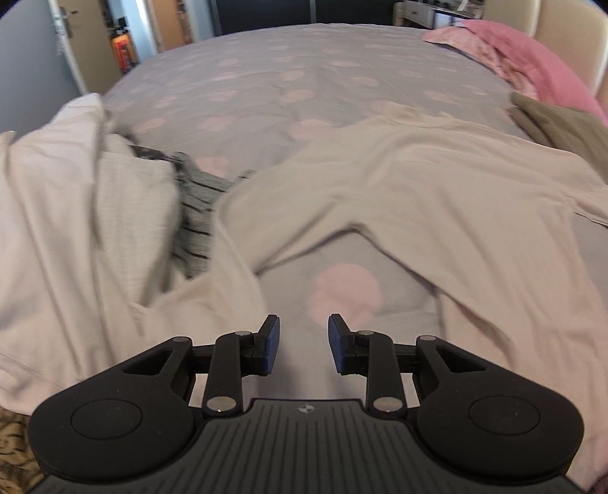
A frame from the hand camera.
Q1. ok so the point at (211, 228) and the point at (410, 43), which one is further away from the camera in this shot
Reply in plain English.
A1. The point at (410, 43) is further.

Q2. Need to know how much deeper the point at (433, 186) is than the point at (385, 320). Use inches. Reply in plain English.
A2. Close to 3.8in.

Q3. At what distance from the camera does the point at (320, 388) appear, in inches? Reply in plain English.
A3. Estimated at 8.9in.

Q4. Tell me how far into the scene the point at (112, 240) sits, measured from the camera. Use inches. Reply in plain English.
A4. Estimated at 8.3in.

